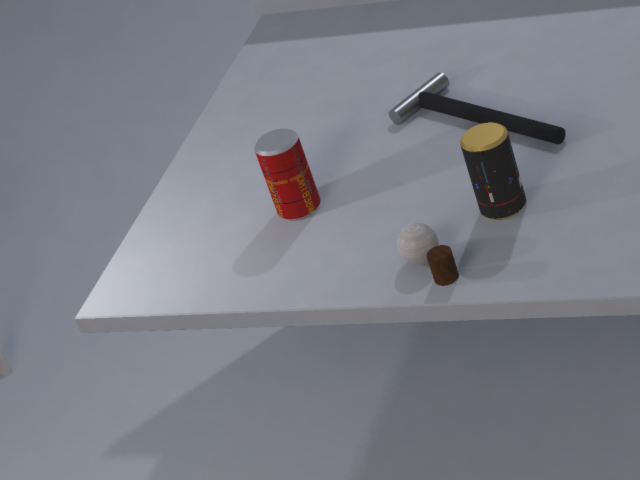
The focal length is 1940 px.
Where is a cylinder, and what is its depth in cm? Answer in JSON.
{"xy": [442, 265], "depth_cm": 255.1}
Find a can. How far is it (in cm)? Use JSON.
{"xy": [287, 174], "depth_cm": 275.9}
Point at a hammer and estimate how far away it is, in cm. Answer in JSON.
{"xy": [470, 112], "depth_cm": 287.0}
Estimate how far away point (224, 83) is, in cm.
321.4
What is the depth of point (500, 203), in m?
2.637
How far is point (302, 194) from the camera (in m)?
2.782
